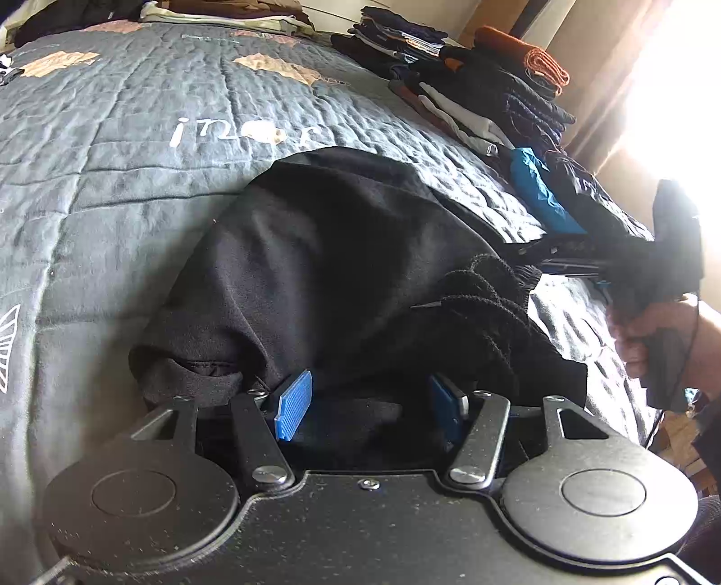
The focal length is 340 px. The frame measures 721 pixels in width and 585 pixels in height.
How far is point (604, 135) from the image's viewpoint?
1031 mm

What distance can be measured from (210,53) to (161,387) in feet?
2.422

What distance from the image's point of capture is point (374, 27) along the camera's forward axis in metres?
0.934

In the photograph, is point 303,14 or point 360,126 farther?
point 303,14

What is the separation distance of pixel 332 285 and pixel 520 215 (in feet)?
1.348

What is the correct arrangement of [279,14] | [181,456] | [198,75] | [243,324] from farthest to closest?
[279,14]
[198,75]
[243,324]
[181,456]

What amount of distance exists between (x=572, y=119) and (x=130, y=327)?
2.859ft

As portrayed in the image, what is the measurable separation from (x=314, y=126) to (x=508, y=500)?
1.481 ft

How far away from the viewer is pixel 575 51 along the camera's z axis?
3.395ft

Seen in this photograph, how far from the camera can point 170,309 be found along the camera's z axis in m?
0.130

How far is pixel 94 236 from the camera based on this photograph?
0.537 ft

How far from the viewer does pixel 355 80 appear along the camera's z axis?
2.307 feet

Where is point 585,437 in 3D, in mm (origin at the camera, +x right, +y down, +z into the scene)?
(60, 39, 73)

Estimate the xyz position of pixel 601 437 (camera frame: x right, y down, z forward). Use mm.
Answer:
(63, 38, 69)

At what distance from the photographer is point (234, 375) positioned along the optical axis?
127 mm

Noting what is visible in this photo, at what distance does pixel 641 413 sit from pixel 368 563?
15.82 inches

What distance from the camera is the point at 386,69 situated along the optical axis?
2.943 feet

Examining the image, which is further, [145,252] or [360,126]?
[360,126]

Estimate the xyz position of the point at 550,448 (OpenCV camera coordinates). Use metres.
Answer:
(0.043, 0.035, 0.065)

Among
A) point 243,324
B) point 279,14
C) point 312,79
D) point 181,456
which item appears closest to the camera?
point 181,456

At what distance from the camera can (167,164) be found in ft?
0.777

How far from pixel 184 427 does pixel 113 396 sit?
0.273ft

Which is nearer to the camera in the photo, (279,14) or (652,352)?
(652,352)
